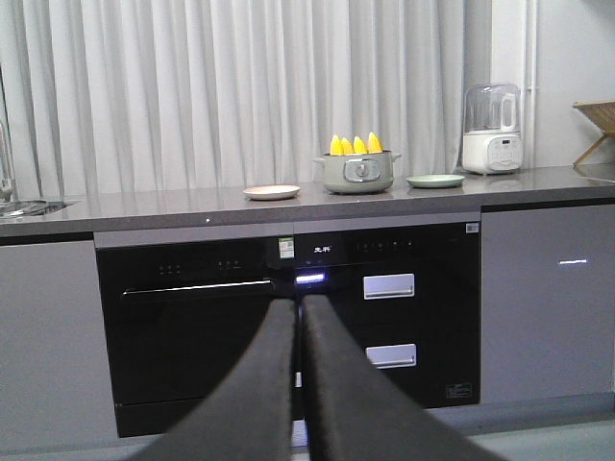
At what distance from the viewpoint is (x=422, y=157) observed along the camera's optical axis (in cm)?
209.0

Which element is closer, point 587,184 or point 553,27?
point 587,184

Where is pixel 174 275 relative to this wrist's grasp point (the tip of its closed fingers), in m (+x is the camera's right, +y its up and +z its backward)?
(-0.363, -0.161, -1.322)

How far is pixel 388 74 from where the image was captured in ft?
6.591

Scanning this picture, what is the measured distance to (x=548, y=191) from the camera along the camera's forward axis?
1.478 m

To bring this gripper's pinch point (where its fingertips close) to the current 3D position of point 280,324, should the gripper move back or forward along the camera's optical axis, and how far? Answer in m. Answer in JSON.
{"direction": "back", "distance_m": 0.018}

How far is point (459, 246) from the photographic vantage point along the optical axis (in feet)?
4.924

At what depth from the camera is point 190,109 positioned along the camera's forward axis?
1986mm

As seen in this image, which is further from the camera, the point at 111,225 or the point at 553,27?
the point at 553,27

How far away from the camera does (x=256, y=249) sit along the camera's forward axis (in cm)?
145.3

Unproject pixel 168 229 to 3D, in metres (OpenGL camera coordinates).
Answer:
(-0.375, -0.052, -1.420)

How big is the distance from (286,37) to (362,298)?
1.099 meters

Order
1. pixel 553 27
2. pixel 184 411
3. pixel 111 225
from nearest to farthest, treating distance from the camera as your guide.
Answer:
pixel 111 225 → pixel 184 411 → pixel 553 27

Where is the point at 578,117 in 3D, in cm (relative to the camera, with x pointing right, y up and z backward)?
(123.0, 40.9, -209.6)

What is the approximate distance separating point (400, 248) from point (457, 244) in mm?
182

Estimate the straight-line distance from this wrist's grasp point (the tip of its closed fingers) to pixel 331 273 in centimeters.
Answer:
137.8

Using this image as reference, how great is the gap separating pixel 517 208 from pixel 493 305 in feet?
1.046

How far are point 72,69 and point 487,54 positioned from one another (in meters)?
1.713

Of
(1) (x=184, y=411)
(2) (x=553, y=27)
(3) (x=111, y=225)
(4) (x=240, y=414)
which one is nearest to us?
(4) (x=240, y=414)

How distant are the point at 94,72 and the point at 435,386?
5.659ft

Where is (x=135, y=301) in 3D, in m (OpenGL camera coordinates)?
(-0.476, -0.267, -1.439)

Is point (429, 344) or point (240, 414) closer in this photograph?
point (240, 414)

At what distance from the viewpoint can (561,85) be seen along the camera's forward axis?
206.4 cm

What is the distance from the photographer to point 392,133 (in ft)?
6.758

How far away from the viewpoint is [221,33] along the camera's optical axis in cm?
192.4

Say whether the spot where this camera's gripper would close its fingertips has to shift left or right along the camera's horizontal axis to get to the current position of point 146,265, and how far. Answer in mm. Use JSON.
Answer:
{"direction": "left", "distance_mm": 442}

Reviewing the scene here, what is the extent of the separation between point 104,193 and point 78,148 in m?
0.211
